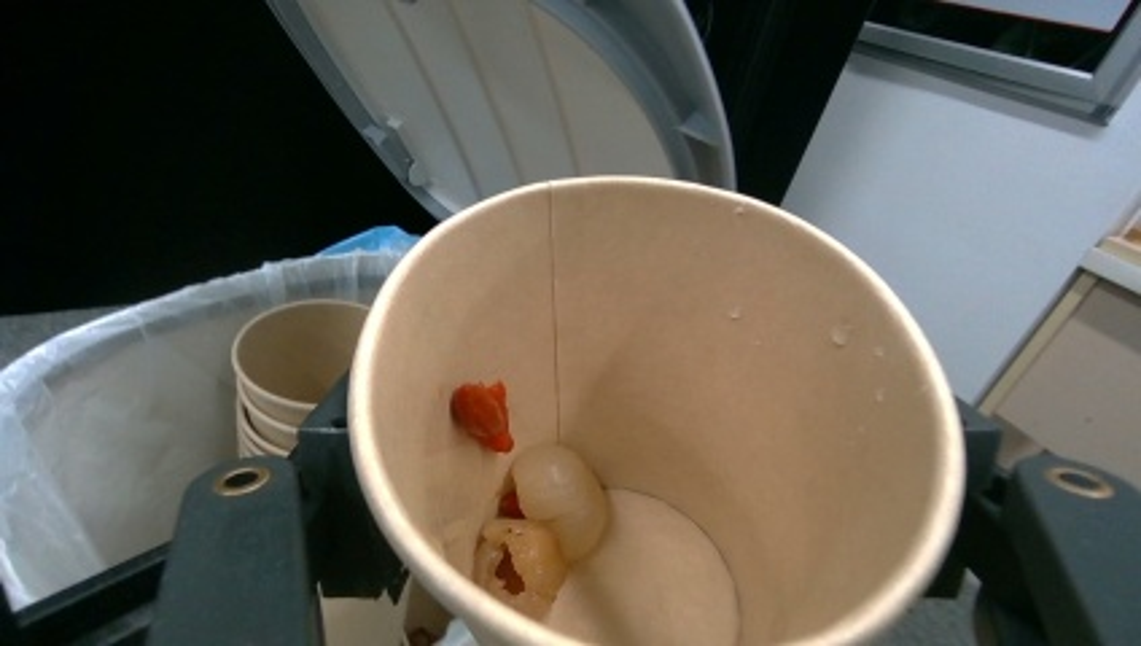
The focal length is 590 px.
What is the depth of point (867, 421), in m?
0.08
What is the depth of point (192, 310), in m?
0.24
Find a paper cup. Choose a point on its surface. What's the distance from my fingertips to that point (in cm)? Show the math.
Where the fingertips would meet: at (615, 356), depth ≈ 11.2 cm
Paper cup: at (703, 348), depth ≈ 12.0 cm
Forward = object depth − fingertip depth = 12.0 − 11.2 = 0.8 cm
Right of the fingertips ≈ 1.9 cm
Down from the fingertips ≈ -0.1 cm
Straight-line distance = √(forward² + right² + down²) = √(0.8² + 1.9² + (-0.1)²) = 2.1 cm
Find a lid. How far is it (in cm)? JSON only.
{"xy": [501, 95], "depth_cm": 18.7}
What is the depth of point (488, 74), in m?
0.18
